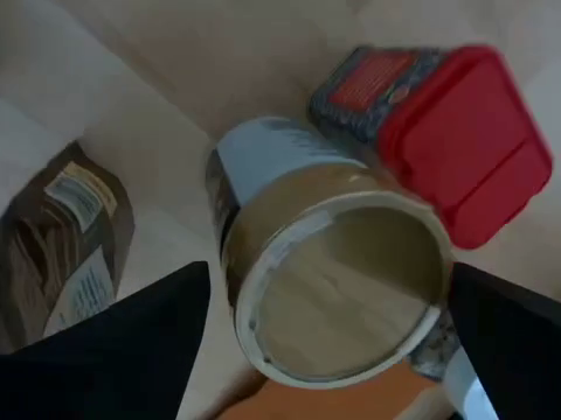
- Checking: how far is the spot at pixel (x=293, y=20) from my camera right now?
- 17.1 cm
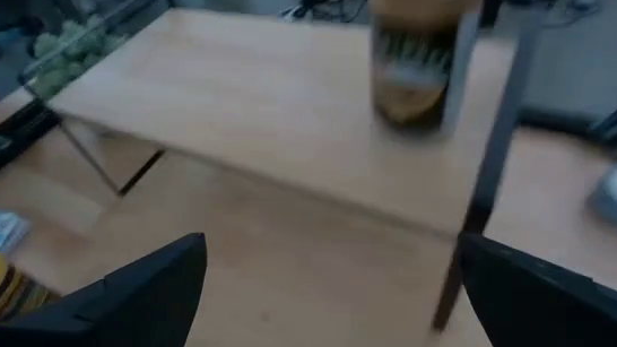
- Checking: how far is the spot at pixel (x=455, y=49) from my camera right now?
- 20.3 cm
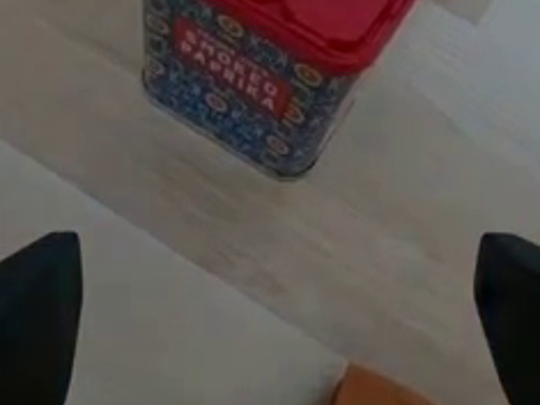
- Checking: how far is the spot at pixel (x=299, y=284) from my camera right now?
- 23.8 cm
